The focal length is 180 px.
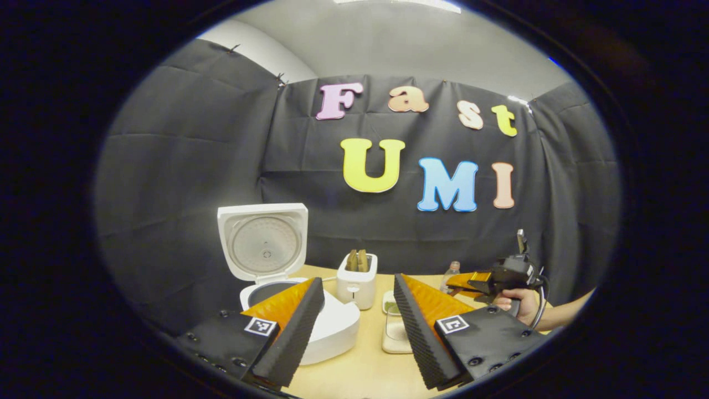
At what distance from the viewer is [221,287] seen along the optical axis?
0.682 meters

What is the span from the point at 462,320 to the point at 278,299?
0.122 metres

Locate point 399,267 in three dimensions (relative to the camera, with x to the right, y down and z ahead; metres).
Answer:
(0.253, 0.426, 0.930)

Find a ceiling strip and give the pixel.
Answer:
[399, 3]

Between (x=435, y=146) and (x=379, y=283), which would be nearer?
(x=379, y=283)

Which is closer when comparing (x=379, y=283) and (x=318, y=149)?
(x=379, y=283)

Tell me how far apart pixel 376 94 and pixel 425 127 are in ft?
1.344

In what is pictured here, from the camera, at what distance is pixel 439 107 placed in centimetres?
87.5

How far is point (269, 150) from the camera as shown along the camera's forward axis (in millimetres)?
1046

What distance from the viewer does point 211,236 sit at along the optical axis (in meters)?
0.688

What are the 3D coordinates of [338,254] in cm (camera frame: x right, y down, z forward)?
(-9.4, 34.4, 98.4)

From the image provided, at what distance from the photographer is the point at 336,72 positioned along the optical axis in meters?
2.060

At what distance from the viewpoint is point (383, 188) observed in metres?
0.949

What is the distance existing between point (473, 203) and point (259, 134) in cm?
142.3

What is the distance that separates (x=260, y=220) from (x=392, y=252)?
75.8cm

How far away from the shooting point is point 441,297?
9.8cm

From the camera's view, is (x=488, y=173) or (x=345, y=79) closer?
(x=488, y=173)

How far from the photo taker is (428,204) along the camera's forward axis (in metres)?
0.907
